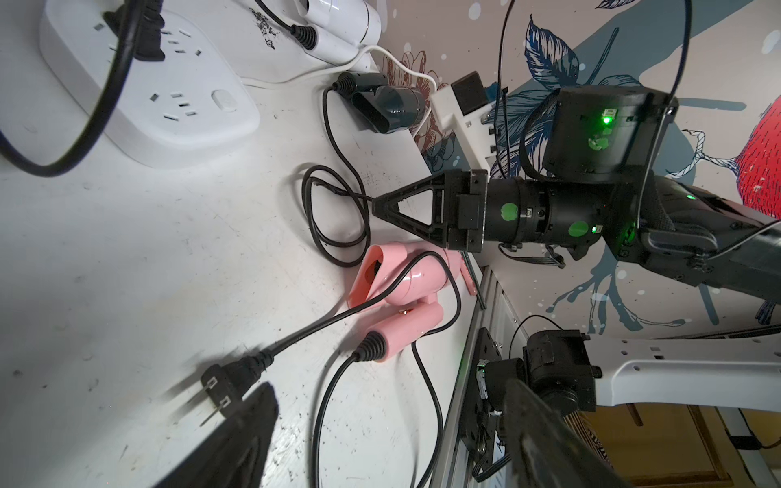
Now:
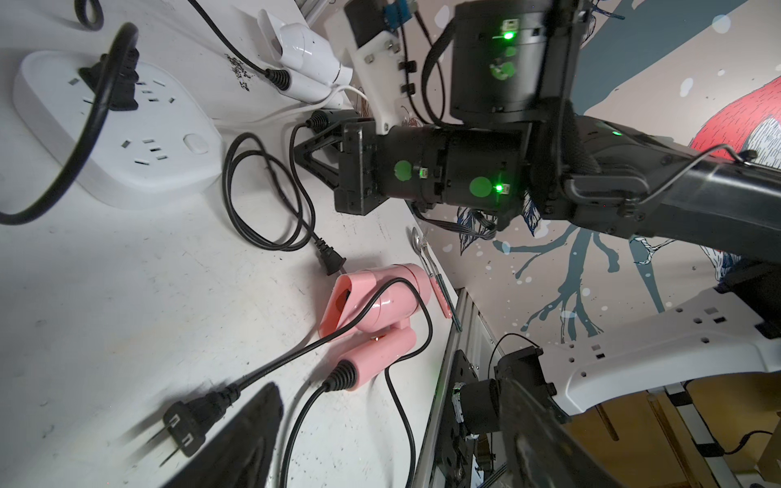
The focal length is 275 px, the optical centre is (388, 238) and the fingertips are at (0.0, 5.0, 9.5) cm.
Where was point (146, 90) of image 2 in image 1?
[172, 40]
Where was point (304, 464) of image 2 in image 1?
[335, 430]
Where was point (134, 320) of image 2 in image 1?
[169, 281]
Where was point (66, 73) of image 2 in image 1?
[91, 17]
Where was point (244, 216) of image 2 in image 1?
[273, 181]
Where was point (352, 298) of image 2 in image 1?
[383, 270]
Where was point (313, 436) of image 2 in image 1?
[343, 403]
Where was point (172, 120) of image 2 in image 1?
[199, 73]
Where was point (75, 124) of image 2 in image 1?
[101, 72]
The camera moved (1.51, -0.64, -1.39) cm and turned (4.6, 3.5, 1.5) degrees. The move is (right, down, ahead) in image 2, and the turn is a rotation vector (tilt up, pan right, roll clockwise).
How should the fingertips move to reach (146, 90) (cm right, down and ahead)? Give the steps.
Match in image 1: (172, 40)
Lens distortion: small, but non-square pixels can throw off triangulation
Depth ≈ 20.5 cm
Right of the camera ≈ -18.1 cm
Down from the camera ≈ -10.4 cm
From the fingertips = (right, down, depth) − fingertips = (-18.1, -10.4, 20.5) − (0.0, 5.0, 9.5) = (-18.1, -15.4, 11.0) cm
Between the fingers? no
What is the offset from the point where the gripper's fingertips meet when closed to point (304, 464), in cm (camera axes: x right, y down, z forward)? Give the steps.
Match in image 1: (335, 430)
Lens distortion: small
Corrected for the turn = (335, 430) rotated by (-4.6, -3.5, -1.5) degrees = (319, 470)
Shift in x = 319 − 304 = 15 px
Pixels from centre = 319 − 388 = -69 px
Depth = (focal length × move right − pixels from centre × move ahead) ÷ shift = (275 × 1.51 − (-69) × (-1.39)) ÷ 15 = (415.25 − 95.91) ÷ 15 = 319.34 ÷ 15 = 21.3 cm
Right of the camera ≈ -6.5 cm
Down from the camera ≈ 16.4 cm
From the fingertips = (right, down, depth) − fingertips = (-6.5, 16.4, 21.3) − (0.0, 5.0, 9.5) = (-6.5, 11.4, 11.8) cm
Between the fingers? no
